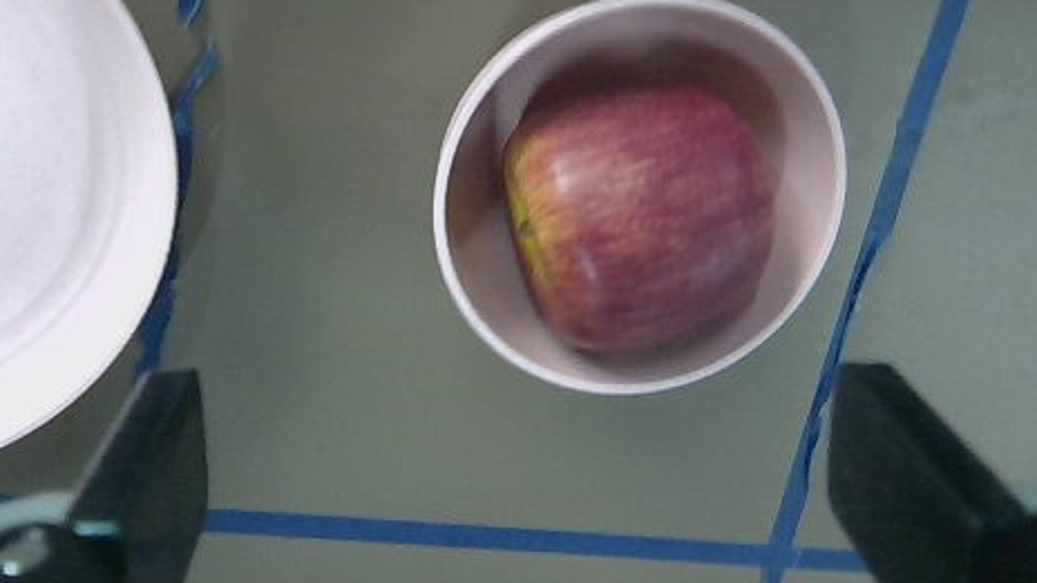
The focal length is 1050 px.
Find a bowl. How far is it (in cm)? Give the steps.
Position in the image: (667, 39)
Endpoints: (434, 193), (843, 193)
Size in pixels = 843 − 434 = 409 px
True size ≈ 11.9 cm
Depth = focal length × true size ÷ size in pixels = 1050 × 11.9 ÷ 409 = 30.6 cm
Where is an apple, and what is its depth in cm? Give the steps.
Position in the image: (635, 186)
Endpoints: (517, 246), (769, 183)
Size in pixels = √((769 − 517)² + (246 − 183)²) = 260 px
True size ≈ 7.0 cm
Depth = focal length × true size ÷ size in pixels = 1050 × 7.0 ÷ 260 = 28.3 cm
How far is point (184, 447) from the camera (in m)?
0.135
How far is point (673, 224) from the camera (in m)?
0.272
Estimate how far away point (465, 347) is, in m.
0.355
